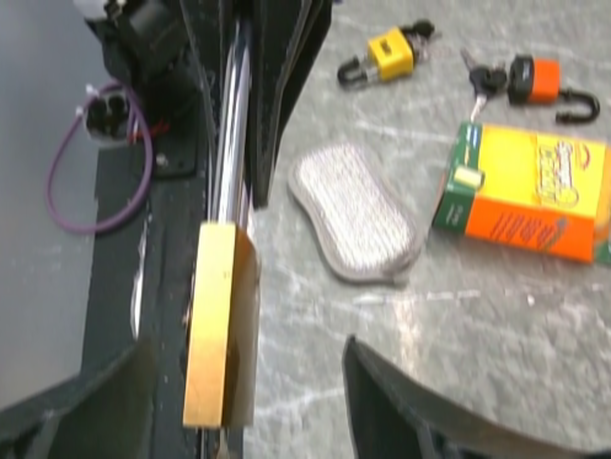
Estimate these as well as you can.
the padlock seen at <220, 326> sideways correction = Left by 0.004m
